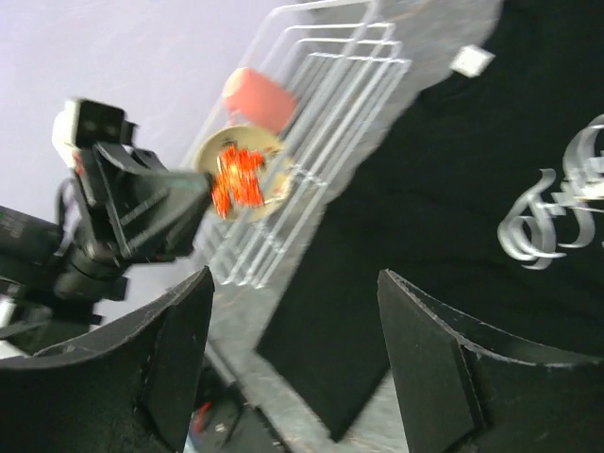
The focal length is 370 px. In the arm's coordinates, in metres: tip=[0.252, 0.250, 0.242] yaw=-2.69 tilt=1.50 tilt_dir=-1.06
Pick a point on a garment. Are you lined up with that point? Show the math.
Garment: pixel (420, 211)
Spot straight below the gripper: (505, 371)
Offset right in the image ≈ -0.033 m
Offset up in the image ≈ 0.168 m
Image right, in the arm's axes = (cos(yaw), sin(yaw)) = (cos(-2.69), sin(-2.69)) = (-0.900, -0.436)
Image up, in the arm's axes = (-sin(yaw), cos(yaw)) = (0.436, -0.900)
Move = offset right × image right + offset up × image up = -0.033 × (-0.900, -0.436) + 0.168 × (0.436, -0.900) = (0.103, -0.137) m
Goal = tip + move = (0.252, 0.250) + (0.103, -0.137) = (0.355, 0.113) m
Length of the move = √(0.103² + (-0.137)²) = 0.171 m
Lined up (within 0.02 m)? 0.171 ≥ 0.02, so no
